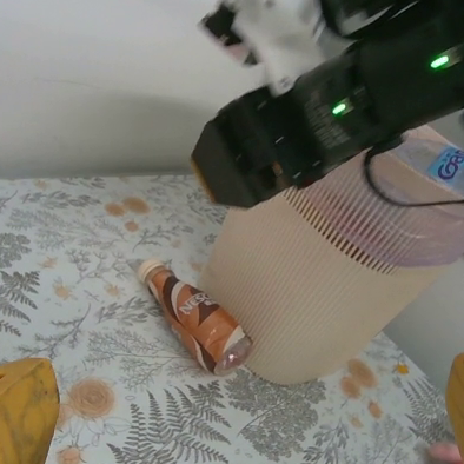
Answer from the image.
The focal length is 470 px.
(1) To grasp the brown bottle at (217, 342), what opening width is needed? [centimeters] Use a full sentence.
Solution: Edge to edge, the brown bottle at (217, 342) spans 5.2cm.
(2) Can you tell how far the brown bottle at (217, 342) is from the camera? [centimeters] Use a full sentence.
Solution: The estimated depth of the brown bottle at (217, 342) from the camera is 47.5cm.
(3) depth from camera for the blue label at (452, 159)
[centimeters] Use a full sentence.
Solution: The estimated depth of the blue label at (452, 159) from the camera is 54.8cm.
